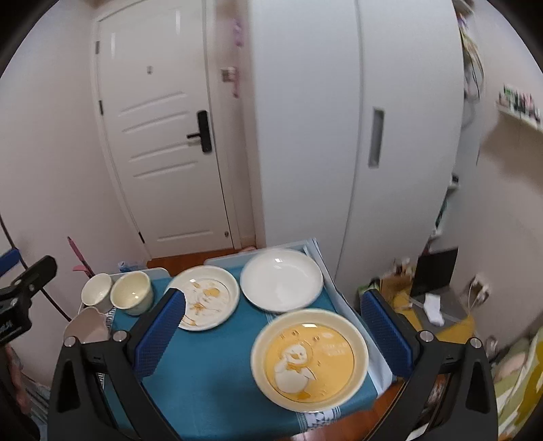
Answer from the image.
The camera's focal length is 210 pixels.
| viewer distance to the white door at (160,142) | 1.056 metres |
| the dark box at (433,271) depth | 0.655 metres |
| the white door at (160,142) / the cartoon duck at (292,379) distance | 1.314 metres |
| sensor-to-spot at pixel (438,322) distance | 0.565 metres |
| the spot at pixel (227,196) vs the cartoon duck at (292,379) nearer camera | the cartoon duck at (292,379) |
